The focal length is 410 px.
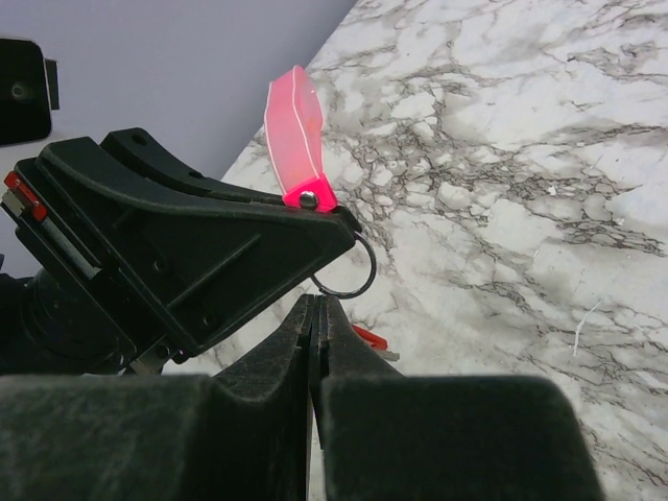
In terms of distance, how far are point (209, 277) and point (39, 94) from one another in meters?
0.110

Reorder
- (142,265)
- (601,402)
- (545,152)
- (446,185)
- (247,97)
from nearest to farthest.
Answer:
1. (142,265)
2. (601,402)
3. (545,152)
4. (446,185)
5. (247,97)

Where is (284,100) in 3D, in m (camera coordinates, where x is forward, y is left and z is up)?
(0.169, 0.021, 0.063)

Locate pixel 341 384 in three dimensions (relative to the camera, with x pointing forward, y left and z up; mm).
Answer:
(34, 0, -11)

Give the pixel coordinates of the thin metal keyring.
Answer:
(374, 266)

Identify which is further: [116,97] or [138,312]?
[116,97]

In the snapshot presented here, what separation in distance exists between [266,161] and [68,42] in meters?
0.280

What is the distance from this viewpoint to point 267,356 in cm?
8.9

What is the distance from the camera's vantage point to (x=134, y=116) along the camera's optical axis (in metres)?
0.576

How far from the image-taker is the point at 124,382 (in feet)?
0.113

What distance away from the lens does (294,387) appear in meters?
0.072

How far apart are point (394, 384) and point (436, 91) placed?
0.480m

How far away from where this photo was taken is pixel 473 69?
0.443 meters

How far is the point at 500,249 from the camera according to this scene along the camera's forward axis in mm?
331

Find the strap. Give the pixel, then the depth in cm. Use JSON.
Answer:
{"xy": [294, 130], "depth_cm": 16.0}

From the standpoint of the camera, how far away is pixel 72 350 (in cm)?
19.6

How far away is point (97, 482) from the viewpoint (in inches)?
1.15

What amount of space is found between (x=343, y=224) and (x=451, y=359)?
203 millimetres

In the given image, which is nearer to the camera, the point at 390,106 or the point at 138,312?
the point at 138,312

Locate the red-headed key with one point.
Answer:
(365,337)
